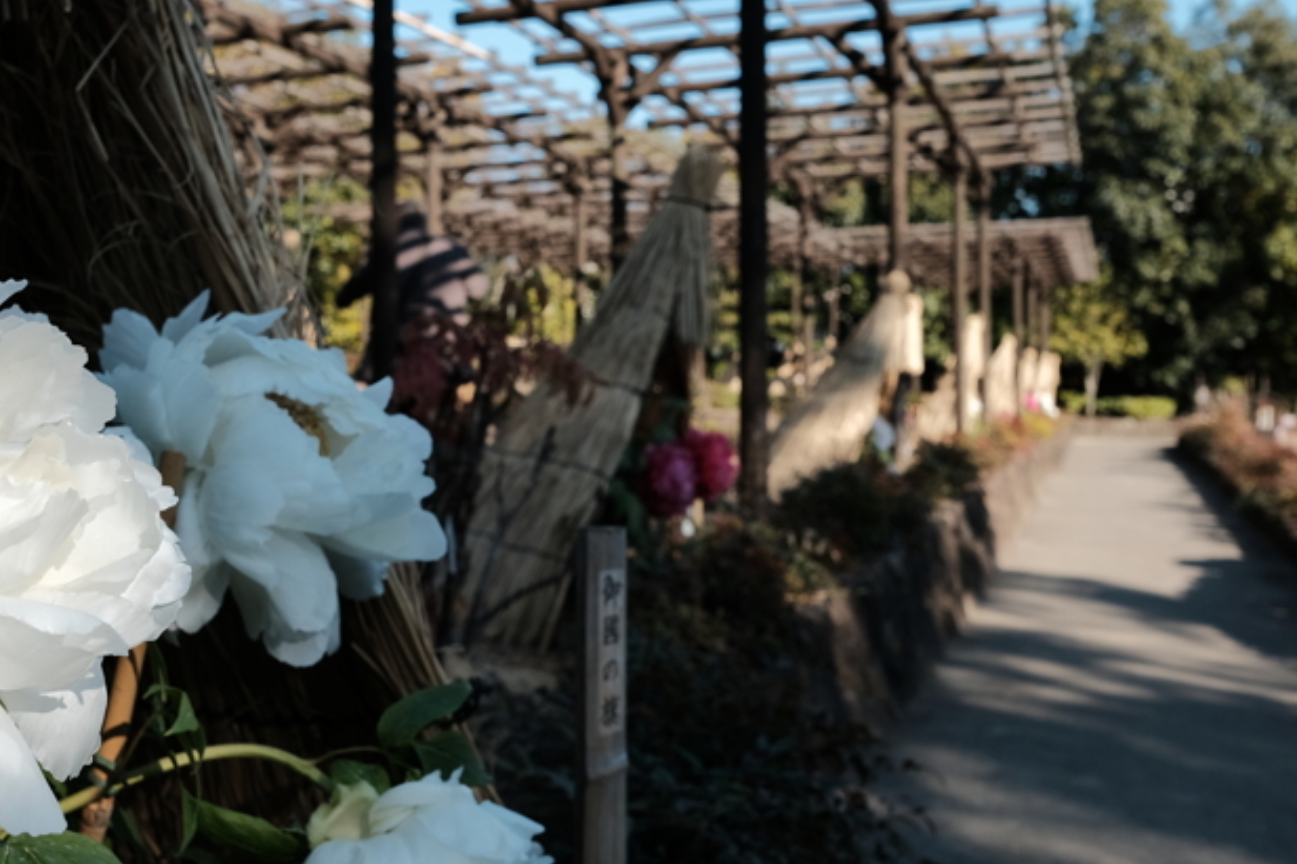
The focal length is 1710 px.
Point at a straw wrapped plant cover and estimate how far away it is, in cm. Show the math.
Pixel: (587, 427)
Opposite edges: (471, 640), (715, 160)
Size in pixels = √((715 - 471)² + (640 - 160)²) = 538 px
Actual size ≈ 121.4 cm
Depth = focal length · actual size / size in pixels = 1710 · 121.4 / 538 = 385.9 cm
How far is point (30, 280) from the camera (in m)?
1.739
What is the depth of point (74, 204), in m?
1.705
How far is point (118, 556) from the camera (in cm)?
135.2
